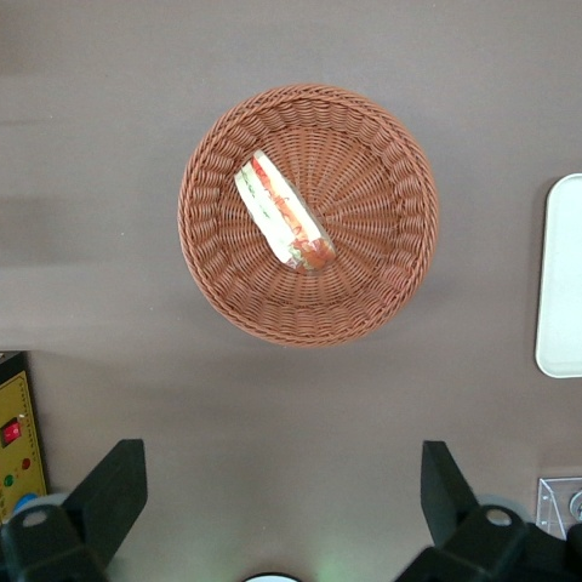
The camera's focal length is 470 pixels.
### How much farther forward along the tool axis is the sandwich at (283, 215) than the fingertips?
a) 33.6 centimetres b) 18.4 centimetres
a

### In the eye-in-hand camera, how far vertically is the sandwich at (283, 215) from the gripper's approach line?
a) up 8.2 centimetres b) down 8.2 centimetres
a

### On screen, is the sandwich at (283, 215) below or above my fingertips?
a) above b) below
a

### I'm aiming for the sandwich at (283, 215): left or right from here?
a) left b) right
a

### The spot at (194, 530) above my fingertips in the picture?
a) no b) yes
a

